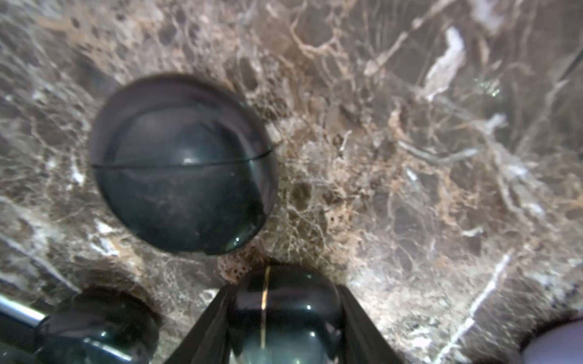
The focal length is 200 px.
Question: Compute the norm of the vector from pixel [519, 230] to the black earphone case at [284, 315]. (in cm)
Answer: About 9.3cm

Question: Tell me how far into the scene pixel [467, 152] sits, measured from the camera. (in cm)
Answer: About 6.5cm

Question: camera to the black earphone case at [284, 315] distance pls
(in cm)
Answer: About 6.9cm

